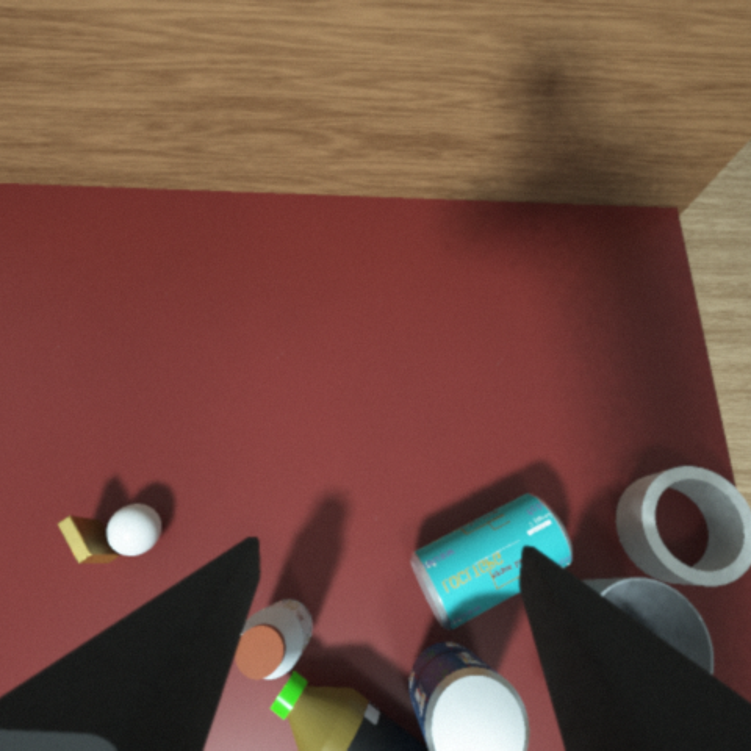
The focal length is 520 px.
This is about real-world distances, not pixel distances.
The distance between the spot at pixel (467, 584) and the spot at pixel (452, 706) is 3.6 inches.
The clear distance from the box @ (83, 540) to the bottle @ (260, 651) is 5.5 inches.
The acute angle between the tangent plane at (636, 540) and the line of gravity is 0°.
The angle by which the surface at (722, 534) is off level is 90°.
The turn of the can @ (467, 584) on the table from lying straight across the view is 26°.
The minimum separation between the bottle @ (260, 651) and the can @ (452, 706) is 3.5 inches.
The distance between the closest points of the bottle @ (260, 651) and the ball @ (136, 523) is 4.4 inches.
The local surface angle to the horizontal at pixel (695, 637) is 88°.
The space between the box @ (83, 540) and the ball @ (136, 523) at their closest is 0.2 inches.
